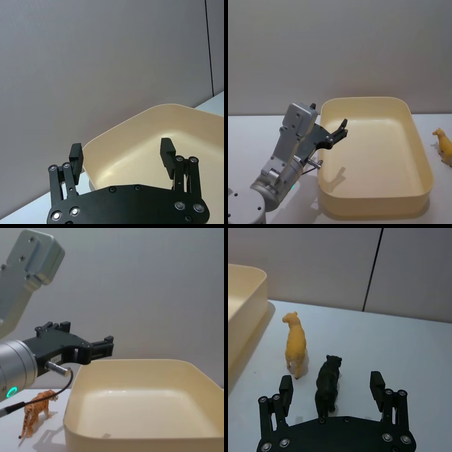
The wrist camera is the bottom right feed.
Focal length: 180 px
what depth is the yellow toy at (296, 343) at
[centimetres]
Answer:
25 centimetres
depth of the spot at (261, 394)
[centimetres]
Answer:
24 centimetres
Work out how far the spot at (344, 256) is from the spot at (352, 415). [centimetres]
Answer:
30 centimetres
Can you estimate how far the yellow toy at (296, 343) is from the spot at (356, 339)? [centimetres]
Answer:
15 centimetres
